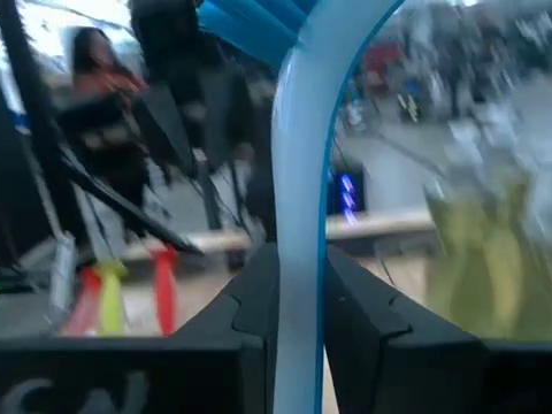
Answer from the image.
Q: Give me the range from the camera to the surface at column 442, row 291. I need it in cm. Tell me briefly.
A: Measured from the camera, the surface at column 442, row 291 is 36.4 cm away.
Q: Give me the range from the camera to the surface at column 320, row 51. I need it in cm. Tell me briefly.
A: Measured from the camera, the surface at column 320, row 51 is 9.9 cm away.
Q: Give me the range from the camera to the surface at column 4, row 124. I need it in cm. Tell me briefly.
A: Measured from the camera, the surface at column 4, row 124 is 285.9 cm away.
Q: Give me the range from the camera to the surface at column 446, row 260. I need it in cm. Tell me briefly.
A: Measured from the camera, the surface at column 446, row 260 is 35.5 cm away.
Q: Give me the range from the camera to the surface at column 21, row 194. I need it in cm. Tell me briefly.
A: Measured from the camera, the surface at column 21, row 194 is 296.9 cm away.
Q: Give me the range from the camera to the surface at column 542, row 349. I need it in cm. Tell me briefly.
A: Measured from the camera, the surface at column 542, row 349 is 3.6 cm away.
